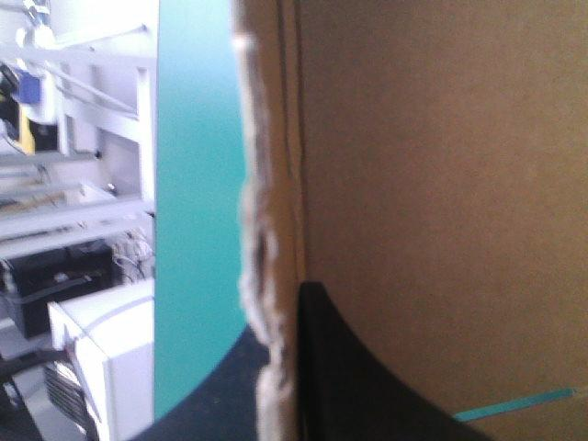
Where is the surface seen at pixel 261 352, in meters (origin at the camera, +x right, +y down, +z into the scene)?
(-0.005, 0.028, 0.084)

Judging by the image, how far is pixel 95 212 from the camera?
1.501m

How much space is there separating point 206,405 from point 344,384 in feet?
0.071

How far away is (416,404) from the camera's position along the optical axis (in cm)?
6.6

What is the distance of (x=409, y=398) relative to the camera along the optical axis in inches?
2.69

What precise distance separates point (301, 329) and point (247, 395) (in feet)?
0.103

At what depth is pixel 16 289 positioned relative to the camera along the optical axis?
2.351 meters

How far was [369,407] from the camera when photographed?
0.065 m

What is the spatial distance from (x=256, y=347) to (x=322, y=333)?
0.013m

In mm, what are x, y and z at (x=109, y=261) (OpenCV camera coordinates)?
(-1031, 363, 2610)

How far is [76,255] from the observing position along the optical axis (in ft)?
8.245

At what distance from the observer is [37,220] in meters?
1.398

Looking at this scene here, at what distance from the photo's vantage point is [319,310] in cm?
9.9

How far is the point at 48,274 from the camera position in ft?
7.988

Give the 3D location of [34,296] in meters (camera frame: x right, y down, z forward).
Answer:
(-1.331, 0.513, 2.389)
